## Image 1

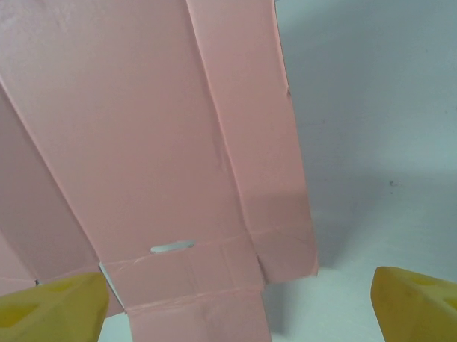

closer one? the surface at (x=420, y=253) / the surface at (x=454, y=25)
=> The surface at (x=420, y=253)
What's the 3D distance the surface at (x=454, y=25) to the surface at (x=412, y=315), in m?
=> 0.25 m
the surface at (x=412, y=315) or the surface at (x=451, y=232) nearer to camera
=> The surface at (x=412, y=315)
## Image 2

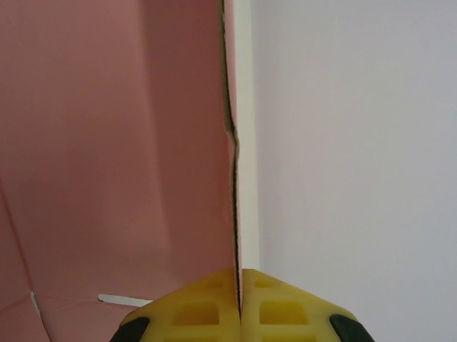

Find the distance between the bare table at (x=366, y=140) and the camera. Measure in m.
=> 0.42 m
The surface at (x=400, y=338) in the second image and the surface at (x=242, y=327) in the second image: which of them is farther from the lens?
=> The surface at (x=400, y=338) in the second image
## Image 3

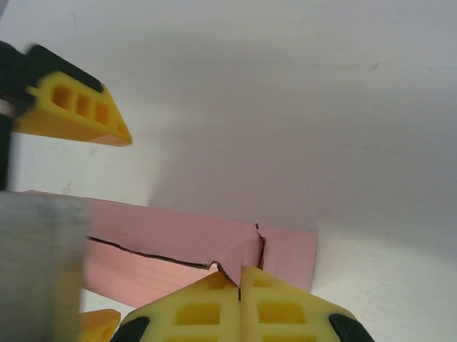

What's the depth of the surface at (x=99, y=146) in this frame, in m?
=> 0.32 m
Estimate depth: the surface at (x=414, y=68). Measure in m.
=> 0.19 m
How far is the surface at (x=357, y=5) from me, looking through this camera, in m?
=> 0.23 m
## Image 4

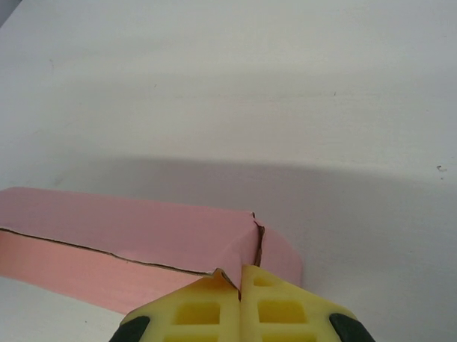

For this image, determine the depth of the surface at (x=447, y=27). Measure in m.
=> 0.23 m
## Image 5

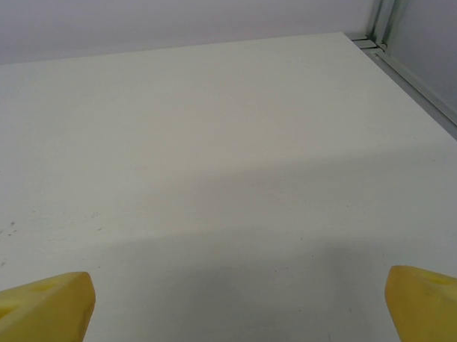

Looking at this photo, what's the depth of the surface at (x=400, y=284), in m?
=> 0.09 m
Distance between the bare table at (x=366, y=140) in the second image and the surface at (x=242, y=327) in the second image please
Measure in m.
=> 0.42 m
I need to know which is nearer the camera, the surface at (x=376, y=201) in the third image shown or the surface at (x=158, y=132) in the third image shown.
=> The surface at (x=376, y=201) in the third image shown
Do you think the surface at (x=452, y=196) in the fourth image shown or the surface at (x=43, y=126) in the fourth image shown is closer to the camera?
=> The surface at (x=452, y=196) in the fourth image shown
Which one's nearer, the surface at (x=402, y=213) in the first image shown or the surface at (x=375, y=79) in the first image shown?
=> The surface at (x=402, y=213) in the first image shown
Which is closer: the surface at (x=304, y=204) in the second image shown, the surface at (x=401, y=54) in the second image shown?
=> The surface at (x=401, y=54) in the second image shown
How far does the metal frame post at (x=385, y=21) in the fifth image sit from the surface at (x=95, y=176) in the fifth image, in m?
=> 0.44 m
